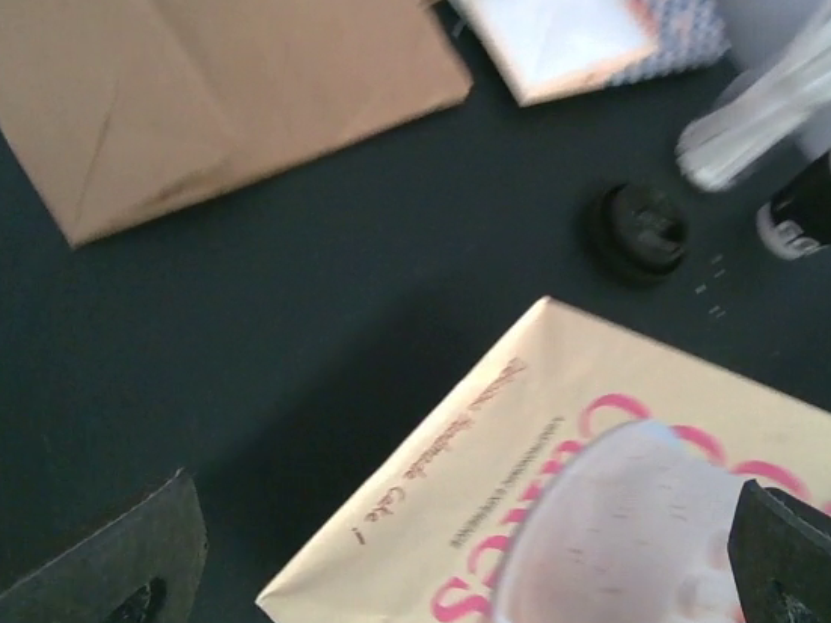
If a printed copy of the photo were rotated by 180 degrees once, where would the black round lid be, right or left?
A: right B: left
B
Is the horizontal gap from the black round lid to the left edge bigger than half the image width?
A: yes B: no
A
